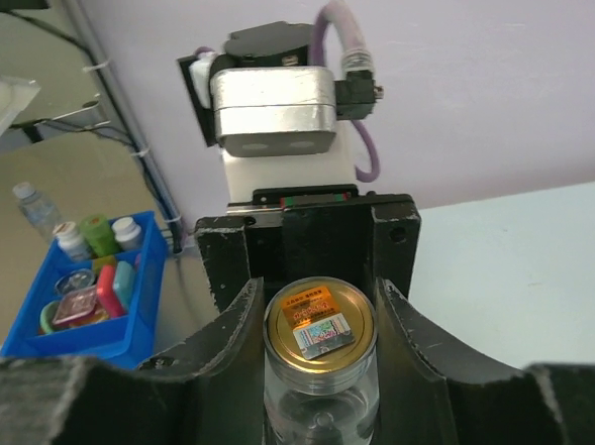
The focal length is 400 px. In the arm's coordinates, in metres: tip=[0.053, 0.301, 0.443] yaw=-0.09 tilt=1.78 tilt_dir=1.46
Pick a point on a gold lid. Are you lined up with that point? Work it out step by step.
Gold lid: pixel (356, 307)
Where the gripper would land if lowered straight down: (324, 286)
Gap right in the picture ≈ 0.011 m
Gap up in the picture ≈ -0.013 m
Picture right, in the arm's axes = (cos(yaw), sin(yaw)) = (cos(-0.09), sin(-0.09)) = (0.996, -0.090)
Picture up, in the arm's axes = (-sin(yaw), cos(yaw)) = (0.090, 0.996)
Move = gap right · picture right + gap up · picture up = 0.011 · (0.996, -0.090) + (-0.013) · (0.090, 0.996) = (0.010, -0.014) m
Target = tip + move = (0.053, 0.301) + (0.010, -0.014) = (0.063, 0.287) m
Length of the move = √(0.010² + (-0.014)²) = 0.017 m
Lined up (within 0.02 m)? 0.017 < 0.02, so yes
